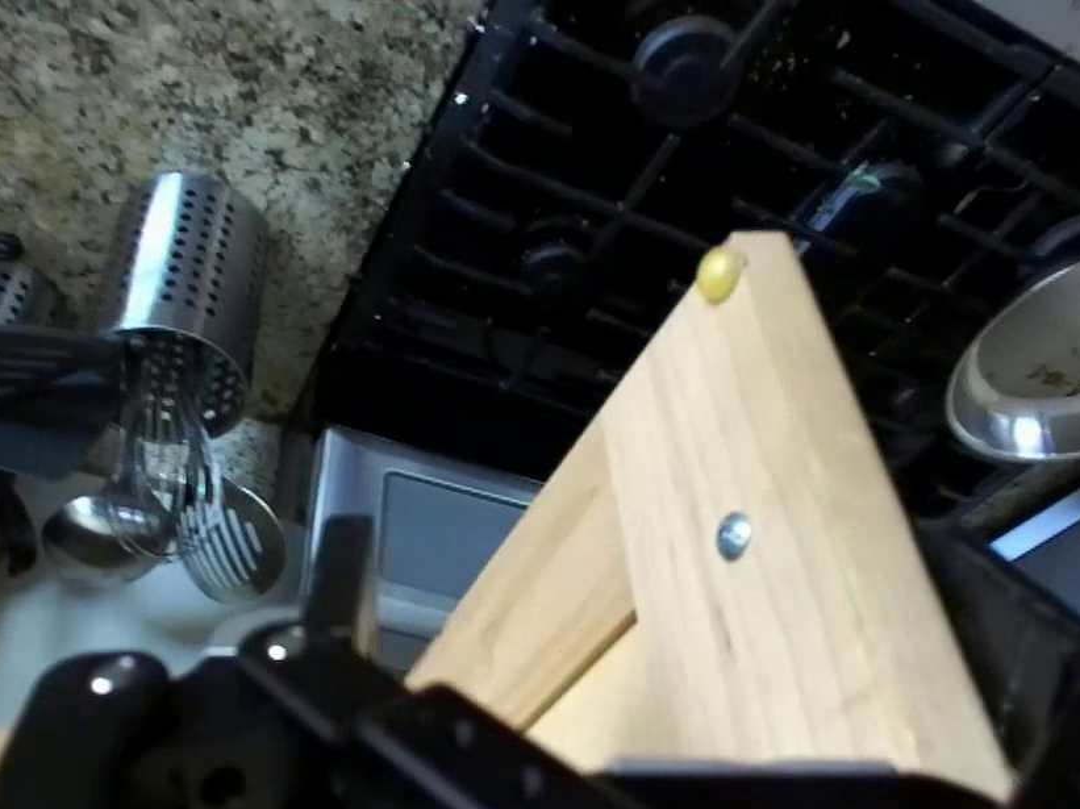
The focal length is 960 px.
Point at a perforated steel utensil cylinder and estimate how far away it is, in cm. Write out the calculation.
Position in the image: (190, 251)
Edges: (102, 291), (257, 312)
Size in the image = √((257 - 102)² + (312 - 291)²) = 156 px
Actual size ≈ 10.8 cm
Depth = focal length × actual size / size in the image = 960 × 10.8 / 156 = 66.5 cm
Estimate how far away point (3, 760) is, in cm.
9.4
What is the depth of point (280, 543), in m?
0.692
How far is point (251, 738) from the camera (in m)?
0.111
